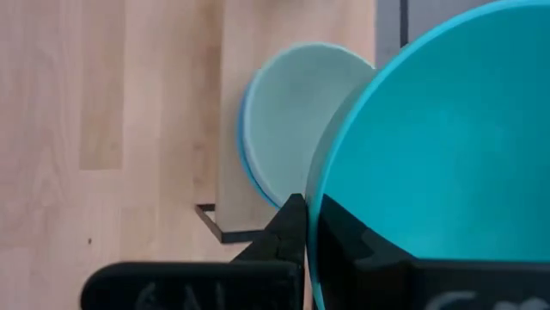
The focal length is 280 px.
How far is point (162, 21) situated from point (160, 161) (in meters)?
0.198

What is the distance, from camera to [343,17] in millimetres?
333

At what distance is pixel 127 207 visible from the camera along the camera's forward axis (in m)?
0.374

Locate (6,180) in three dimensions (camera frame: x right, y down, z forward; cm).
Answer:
(-31.7, 2.6, 32.3)

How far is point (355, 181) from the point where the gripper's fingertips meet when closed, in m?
0.027

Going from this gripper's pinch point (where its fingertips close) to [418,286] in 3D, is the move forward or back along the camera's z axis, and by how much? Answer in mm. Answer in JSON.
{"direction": "back", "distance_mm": 73}

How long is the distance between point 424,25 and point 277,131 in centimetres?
203.0

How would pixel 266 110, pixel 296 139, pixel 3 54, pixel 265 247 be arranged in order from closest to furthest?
pixel 265 247, pixel 266 110, pixel 296 139, pixel 3 54

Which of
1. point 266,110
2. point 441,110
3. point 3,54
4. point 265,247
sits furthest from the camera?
point 3,54

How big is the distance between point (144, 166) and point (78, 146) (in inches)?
3.21

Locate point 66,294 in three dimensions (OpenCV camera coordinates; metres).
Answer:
(-0.264, 0.171, 0.346)

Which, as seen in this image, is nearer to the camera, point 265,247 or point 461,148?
point 265,247

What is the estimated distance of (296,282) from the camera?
0.036 metres

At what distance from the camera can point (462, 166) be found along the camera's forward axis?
13.6 centimetres

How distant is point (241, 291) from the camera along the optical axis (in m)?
0.036

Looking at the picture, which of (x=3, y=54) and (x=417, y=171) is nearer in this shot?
(x=417, y=171)

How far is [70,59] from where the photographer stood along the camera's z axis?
0.348 meters

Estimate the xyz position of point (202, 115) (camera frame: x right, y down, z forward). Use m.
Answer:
(-0.109, -0.062, 0.413)

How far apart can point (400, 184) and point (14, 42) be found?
0.443 m

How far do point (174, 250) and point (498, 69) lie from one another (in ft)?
1.337

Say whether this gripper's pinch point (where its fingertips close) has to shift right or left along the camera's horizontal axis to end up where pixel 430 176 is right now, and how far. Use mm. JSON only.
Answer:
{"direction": "right", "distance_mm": 64}

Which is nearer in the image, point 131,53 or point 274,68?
point 274,68

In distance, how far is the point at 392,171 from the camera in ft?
0.415

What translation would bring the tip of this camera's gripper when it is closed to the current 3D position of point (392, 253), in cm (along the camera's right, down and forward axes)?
(1.5, 0.2, -4.9)

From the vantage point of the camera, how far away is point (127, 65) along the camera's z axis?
0.373m

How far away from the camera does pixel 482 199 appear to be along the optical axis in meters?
0.141

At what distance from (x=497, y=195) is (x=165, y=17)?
42.9cm
